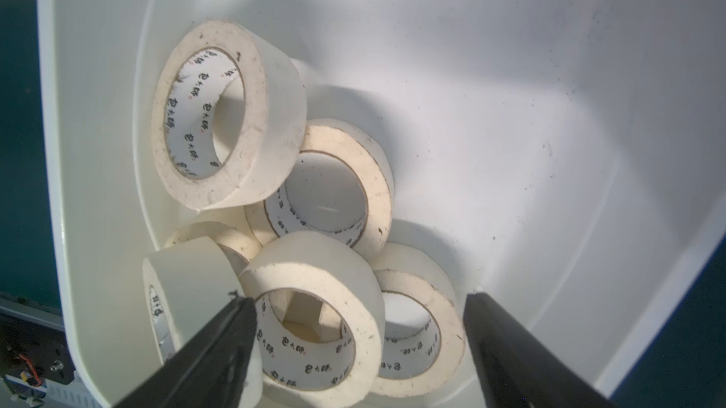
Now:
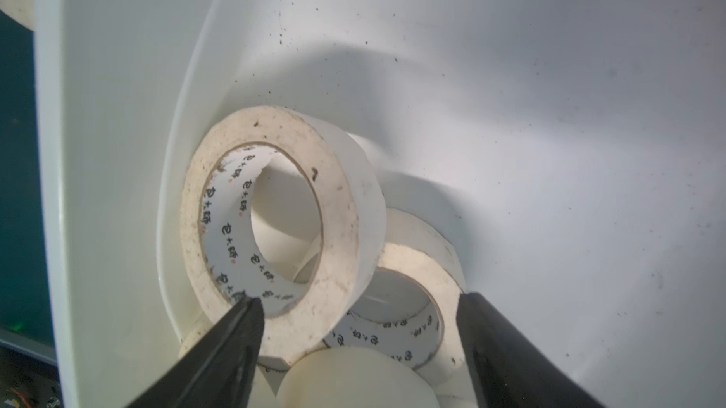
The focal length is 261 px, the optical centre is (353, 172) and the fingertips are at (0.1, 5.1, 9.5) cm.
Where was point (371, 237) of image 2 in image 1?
[285, 101]
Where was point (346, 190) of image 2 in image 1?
[259, 60]
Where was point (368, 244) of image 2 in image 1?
[281, 105]
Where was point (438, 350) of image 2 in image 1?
[366, 223]
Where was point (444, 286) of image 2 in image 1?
[360, 158]
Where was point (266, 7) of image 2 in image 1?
out of view
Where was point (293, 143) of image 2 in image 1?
[225, 40]
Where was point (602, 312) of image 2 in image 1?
[509, 186]
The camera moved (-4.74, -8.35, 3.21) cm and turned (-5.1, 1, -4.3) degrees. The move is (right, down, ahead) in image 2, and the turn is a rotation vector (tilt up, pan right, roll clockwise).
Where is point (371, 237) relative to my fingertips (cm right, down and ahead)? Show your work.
Same point in image 1: (285, 101)
Lens distortion: small
With the camera's turn undone = (285, 101) rotated by (5.1, -1, 4.3) degrees = (285, 70)
Disparity in y = 70 - 237 = -167 px
Pixels from centre = 70 - 172 = -102 px
Depth = (focal length * move down - pixels from centre * move ahead) / disparity = (261 * (-8.35) - (-102) * 3.21) / (-167) = (-2179.35 - (-327.42)) / (-167) = -1851.93 / (-167) = 11.1 cm
Right of the camera: about 0.8 cm
Down from the camera: about 2.6 cm
Offset = (right, down, depth) - fingertips = (0.8, 2.6, 11.1) - (0.1, 5.1, 9.5) = (0.7, -2.5, 1.6) cm
Would closing now pinch that exact spot? no
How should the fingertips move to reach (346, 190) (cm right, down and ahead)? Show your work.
Same point in image 1: (259, 60)
Lens distortion: small
With the camera's turn undone = (259, 60) rotated by (5.1, -1, 4.3) degrees = (259, 23)
Disparity in y = 23 - 190 = -167 px
Pixels from centre = 23 - 172 = -149 px
Depth = (focal length * move down - pixels from centre * move ahead) / disparity = (261 * (-8.35) - (-149) * 3.21) / (-167) = (-2179.35 - (-478.29)) / (-167) = -1701.06 / (-167) = 10.2 cm
Right of the camera = (x - centre x) * depth / focal length = (346 - 353) * 10.2 / 261 = -0.3 cm
Down from the camera = (y - centre y) * depth / focal length = (190 - 172) * 10.2 / 261 = 0.7 cm
Offset = (right, down, depth) - fingertips = (-0.3, 0.7, 10.2) - (0.1, 5.1, 9.5) = (-0.4, -4.4, 0.7) cm
Would closing now pinch that exact spot? no
